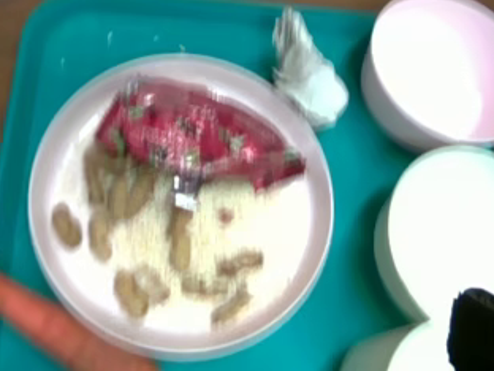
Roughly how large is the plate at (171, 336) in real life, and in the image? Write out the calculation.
Physical size ≈ 18.9 cm
Opposite edges: (181, 54), (181, 359)
Size in pixels = 359 − 54 = 305 px
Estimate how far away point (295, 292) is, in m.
0.30
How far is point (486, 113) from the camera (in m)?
0.37
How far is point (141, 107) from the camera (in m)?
0.31
